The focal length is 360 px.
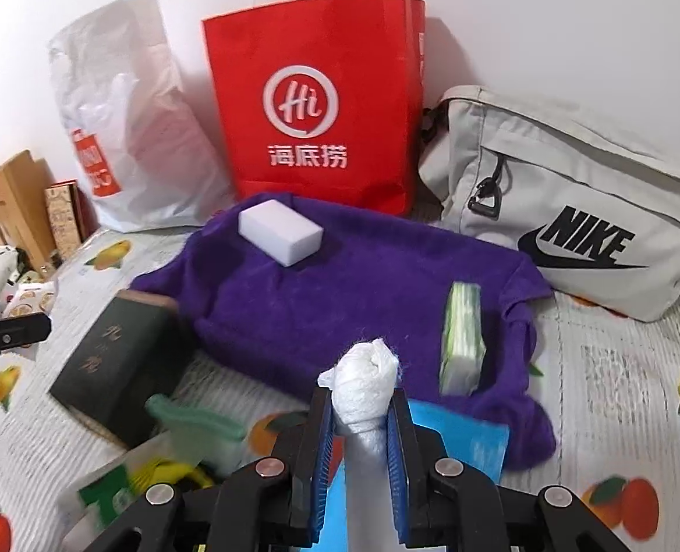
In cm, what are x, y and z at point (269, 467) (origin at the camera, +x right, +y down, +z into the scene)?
(-1.7, 4.3, 7.3)

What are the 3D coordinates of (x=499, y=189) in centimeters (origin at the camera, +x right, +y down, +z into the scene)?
(15.3, -8.6, 31.6)

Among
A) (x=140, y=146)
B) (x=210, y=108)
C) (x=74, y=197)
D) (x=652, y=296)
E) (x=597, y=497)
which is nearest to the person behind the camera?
(x=597, y=497)

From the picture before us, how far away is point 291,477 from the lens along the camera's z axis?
72 millimetres

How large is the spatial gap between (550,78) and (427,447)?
1.532 feet

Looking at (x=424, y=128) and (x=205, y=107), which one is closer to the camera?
(x=424, y=128)

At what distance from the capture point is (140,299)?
0.893 ft

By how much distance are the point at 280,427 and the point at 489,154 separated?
0.307 meters

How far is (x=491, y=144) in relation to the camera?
0.306 metres

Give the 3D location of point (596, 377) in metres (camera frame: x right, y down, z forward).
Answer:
(0.227, 0.086, 0.250)

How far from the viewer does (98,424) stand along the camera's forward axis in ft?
0.622

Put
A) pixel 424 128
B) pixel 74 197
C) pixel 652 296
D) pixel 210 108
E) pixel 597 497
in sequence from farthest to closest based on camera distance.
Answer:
pixel 74 197, pixel 210 108, pixel 424 128, pixel 652 296, pixel 597 497

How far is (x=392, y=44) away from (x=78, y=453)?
470mm

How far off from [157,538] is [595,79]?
546mm

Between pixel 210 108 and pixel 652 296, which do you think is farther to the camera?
pixel 210 108

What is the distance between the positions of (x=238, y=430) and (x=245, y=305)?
0.514 ft

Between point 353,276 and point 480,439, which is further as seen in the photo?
point 353,276

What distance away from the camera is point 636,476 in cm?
17.4

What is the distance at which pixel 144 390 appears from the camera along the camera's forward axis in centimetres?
23.2

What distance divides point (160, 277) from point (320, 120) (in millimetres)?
232

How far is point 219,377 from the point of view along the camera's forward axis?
283 mm

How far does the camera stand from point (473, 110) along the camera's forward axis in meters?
0.302

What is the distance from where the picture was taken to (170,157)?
1.305 ft
